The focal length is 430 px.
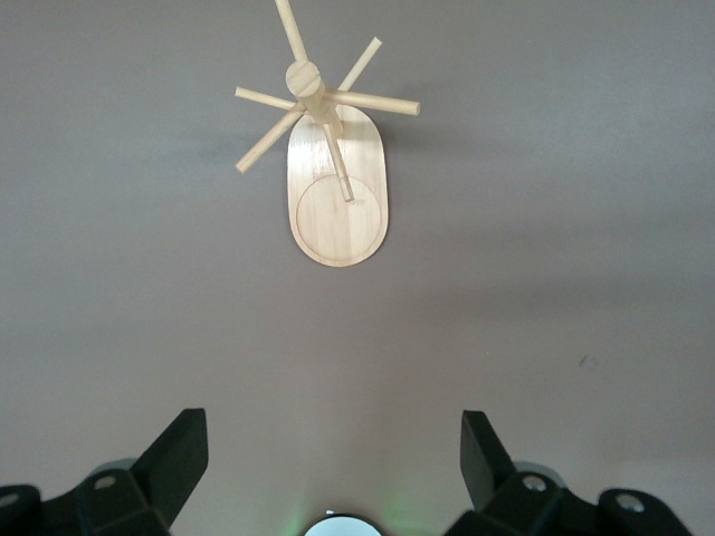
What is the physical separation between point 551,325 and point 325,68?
48.4cm

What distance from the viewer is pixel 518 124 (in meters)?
0.58

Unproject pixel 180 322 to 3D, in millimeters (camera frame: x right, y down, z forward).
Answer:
(-269, 74, 644)

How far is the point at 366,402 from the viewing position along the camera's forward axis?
0.67 m

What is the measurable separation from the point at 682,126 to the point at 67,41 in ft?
2.73

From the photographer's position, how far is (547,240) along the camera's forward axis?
615 millimetres

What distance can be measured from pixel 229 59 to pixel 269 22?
0.234 feet

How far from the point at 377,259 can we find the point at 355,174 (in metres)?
0.12

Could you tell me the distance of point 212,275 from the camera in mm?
629

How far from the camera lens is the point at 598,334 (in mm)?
640

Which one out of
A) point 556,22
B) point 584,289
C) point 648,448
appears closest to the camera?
point 556,22

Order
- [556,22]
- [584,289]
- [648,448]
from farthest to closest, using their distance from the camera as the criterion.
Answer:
[648,448] → [584,289] → [556,22]

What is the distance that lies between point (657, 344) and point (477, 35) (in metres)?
0.52

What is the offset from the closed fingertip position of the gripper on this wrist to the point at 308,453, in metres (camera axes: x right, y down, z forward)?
(-0.072, 0.225, 0.519)

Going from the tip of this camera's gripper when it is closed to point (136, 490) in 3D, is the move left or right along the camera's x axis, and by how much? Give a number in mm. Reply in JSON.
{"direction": "left", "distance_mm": 43}

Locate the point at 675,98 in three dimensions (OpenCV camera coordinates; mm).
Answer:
(422, -234, 576)

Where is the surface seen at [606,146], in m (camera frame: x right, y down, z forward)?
(0.336, -0.173, 0.589)

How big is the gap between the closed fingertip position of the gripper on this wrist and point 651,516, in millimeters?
103

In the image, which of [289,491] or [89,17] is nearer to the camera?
[89,17]

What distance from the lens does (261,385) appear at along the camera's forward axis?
0.66 m

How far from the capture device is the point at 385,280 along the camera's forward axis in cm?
62.8

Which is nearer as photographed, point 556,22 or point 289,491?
point 556,22

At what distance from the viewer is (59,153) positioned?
0.60 metres

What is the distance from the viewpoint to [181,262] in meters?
0.63

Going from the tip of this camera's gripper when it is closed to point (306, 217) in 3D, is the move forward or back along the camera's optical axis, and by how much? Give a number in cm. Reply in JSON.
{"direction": "forward", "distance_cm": 44.0}

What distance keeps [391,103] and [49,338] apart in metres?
0.63
